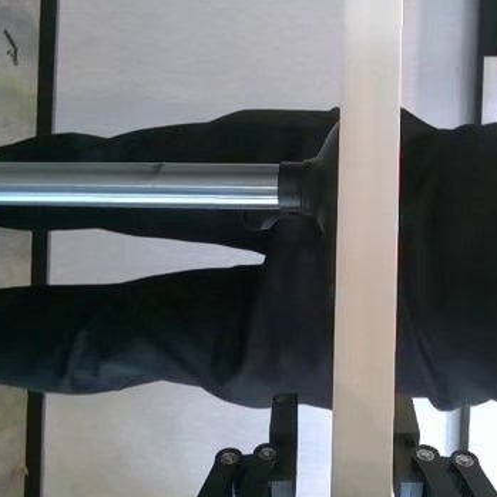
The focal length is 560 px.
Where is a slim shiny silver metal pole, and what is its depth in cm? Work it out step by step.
Position in the image: (117, 185)
Edge pixels: (63, 164), (63, 206)
Span in pixels = 206 - 164 = 42 px
True span: about 2.7 cm
Depth = focal length * true span / span in pixels = 560 * 2.7 / 42 = 36.0 cm
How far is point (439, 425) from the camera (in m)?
1.185
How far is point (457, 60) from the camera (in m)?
1.182
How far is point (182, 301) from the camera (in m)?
0.674
